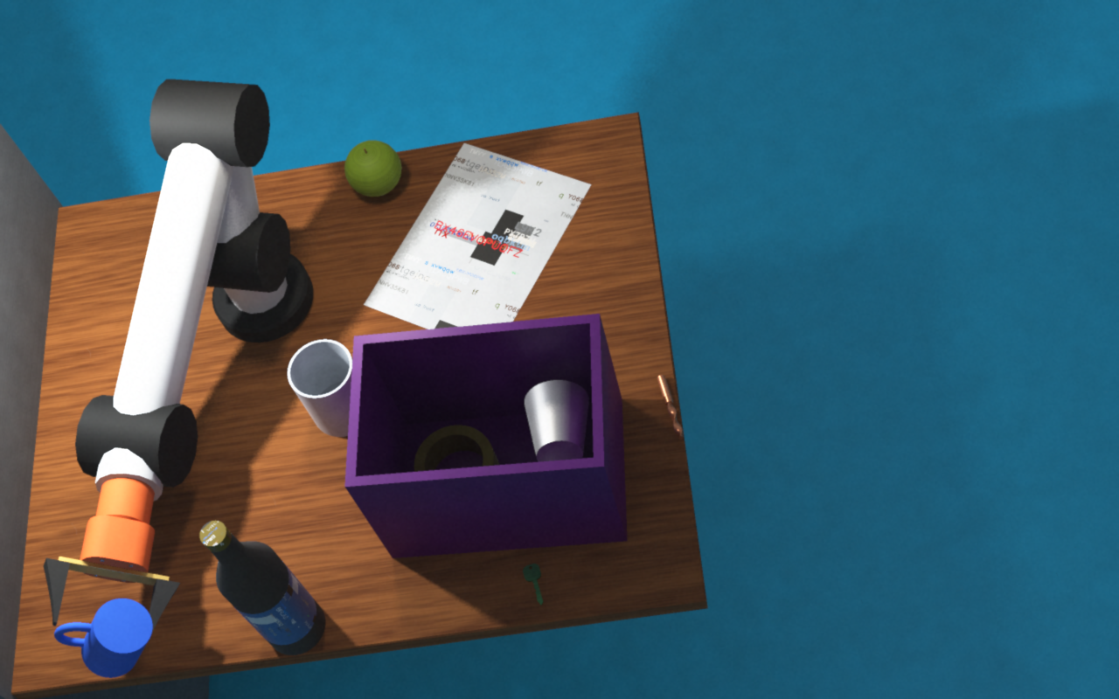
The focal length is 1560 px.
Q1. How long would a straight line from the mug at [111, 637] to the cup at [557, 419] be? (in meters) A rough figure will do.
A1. Just about 0.6 m.

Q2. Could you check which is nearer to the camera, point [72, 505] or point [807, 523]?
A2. That would be point [72, 505].

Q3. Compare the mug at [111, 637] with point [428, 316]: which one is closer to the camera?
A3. The mug at [111, 637] is nearer.

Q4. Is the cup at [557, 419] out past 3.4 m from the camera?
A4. no

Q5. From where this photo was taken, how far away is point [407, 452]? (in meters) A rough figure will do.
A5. 2.0 m or so.

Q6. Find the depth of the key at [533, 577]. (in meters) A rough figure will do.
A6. Looks like 1.9 m.

